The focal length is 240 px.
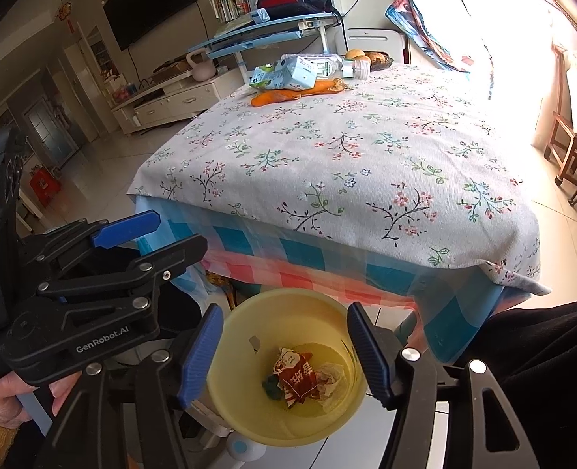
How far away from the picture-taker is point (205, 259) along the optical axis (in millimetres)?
443

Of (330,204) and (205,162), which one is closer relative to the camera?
(330,204)

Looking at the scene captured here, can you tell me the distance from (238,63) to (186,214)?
4.742 feet

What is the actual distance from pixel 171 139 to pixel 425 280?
1.355 ft

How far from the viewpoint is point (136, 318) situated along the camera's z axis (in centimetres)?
7.8

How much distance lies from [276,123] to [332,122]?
0.240 feet

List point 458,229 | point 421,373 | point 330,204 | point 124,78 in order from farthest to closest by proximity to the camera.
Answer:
1. point 124,78
2. point 330,204
3. point 458,229
4. point 421,373

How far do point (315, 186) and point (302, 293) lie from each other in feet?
0.59

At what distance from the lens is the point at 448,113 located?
23.8 centimetres

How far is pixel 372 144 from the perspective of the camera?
21.3cm

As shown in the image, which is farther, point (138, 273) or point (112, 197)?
point (112, 197)

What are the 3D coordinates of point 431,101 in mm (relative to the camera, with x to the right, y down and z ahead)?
(209, -198, 270)

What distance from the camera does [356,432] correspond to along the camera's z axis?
14.01 inches

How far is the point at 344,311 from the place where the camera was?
0.964 feet

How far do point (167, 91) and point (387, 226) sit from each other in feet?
6.69

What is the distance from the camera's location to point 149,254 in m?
0.11

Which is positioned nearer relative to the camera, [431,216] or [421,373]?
[421,373]

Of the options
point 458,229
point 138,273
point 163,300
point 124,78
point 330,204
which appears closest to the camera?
point 138,273

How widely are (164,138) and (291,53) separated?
3.798 feet

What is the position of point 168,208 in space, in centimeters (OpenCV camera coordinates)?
(-18.9, -4.3, 34.8)

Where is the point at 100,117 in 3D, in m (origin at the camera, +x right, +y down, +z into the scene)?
(-2.909, -1.901, 2.610)

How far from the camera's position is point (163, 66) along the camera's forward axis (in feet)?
4.76

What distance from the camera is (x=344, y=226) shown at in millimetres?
198
